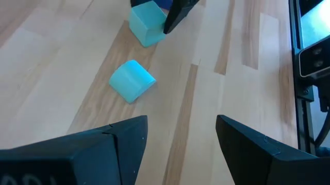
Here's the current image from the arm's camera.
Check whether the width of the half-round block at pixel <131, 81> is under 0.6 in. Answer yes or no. no
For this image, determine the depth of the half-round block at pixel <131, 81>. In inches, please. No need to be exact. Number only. 6
